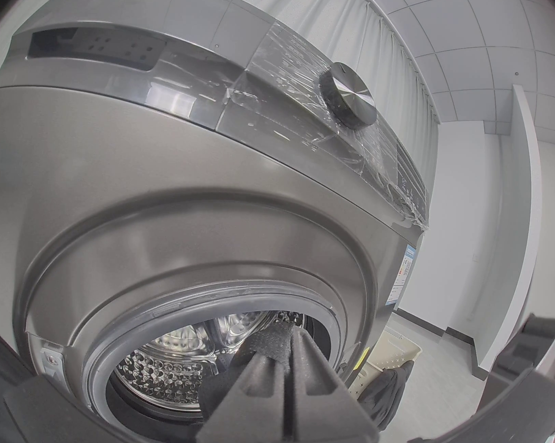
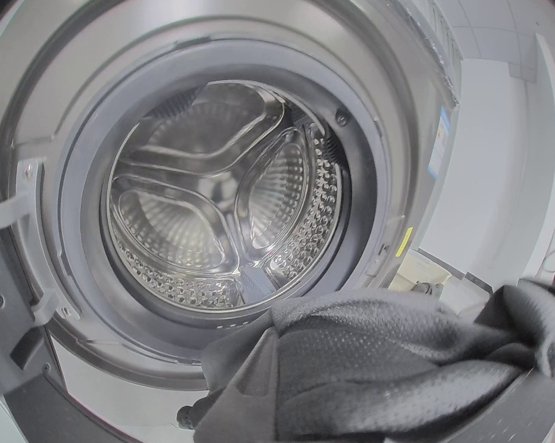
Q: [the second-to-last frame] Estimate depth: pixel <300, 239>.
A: 14.6 centimetres.
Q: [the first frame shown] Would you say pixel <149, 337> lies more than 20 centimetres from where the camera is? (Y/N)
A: N.
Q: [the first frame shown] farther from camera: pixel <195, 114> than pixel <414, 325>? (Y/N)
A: N.
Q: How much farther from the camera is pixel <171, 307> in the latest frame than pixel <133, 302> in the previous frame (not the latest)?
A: 11.1 centimetres.
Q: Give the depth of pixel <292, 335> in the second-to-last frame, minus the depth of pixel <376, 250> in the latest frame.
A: -15.4 centimetres.
